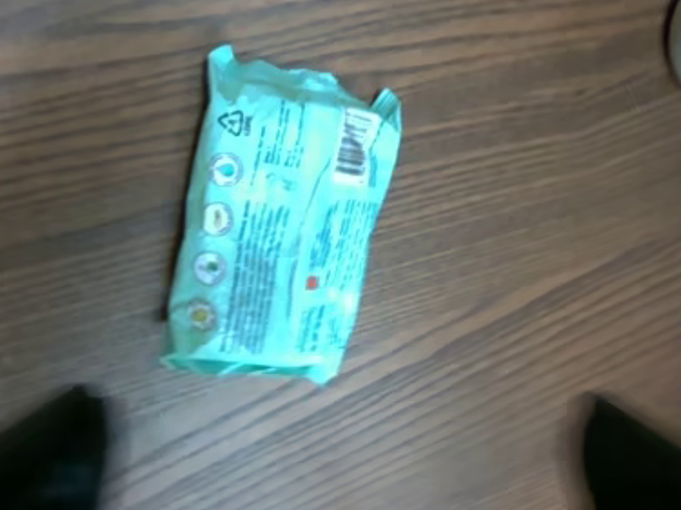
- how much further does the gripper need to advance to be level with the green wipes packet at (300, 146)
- I'd say 13.7 centimeters.
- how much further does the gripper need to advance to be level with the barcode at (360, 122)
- I'd say 15.0 centimeters.
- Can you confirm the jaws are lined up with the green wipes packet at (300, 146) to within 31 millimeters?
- yes
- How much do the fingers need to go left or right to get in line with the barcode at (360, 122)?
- 1.0 centimeters right to line up with the barcode at (360, 122).
